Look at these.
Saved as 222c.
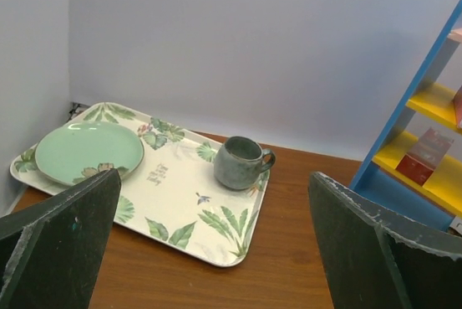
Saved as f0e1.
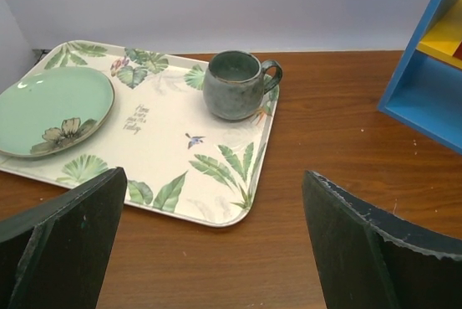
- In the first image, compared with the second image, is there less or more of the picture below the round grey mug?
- Less.
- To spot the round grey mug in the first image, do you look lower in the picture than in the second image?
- Yes.
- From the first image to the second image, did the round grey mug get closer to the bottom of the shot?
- No.
